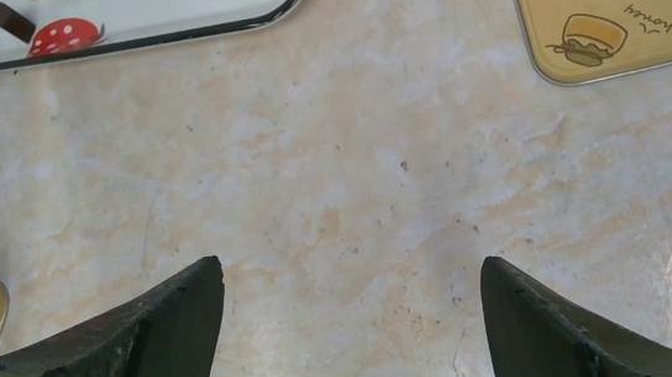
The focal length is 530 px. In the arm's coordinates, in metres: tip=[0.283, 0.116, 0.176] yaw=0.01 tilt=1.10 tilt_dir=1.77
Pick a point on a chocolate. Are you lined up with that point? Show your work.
Chocolate: at (9, 20)
Going straight down, the gripper lands at: (454, 284)
Error right in the picture ≈ -0.331 m
Error up in the picture ≈ 0.199 m
Picture right, in the arm's axes = (cos(yaw), sin(yaw)) = (cos(0.01), sin(0.01)) = (1.000, 0.010)
Picture up, in the arm's axes = (-sin(yaw), cos(yaw)) = (-0.010, 1.000)
Move = error right × picture right + error up × picture up = -0.331 × (1.000, 0.010) + 0.199 × (-0.010, 1.000) = (-0.333, 0.196) m
Goal = tip + move = (0.283, 0.116) + (-0.333, 0.196) = (-0.050, 0.312) m
Length of the move = √((-0.333)² + 0.196²) = 0.386 m
Lined up (within 0.02 m)? 0.386 ≥ 0.02, so no
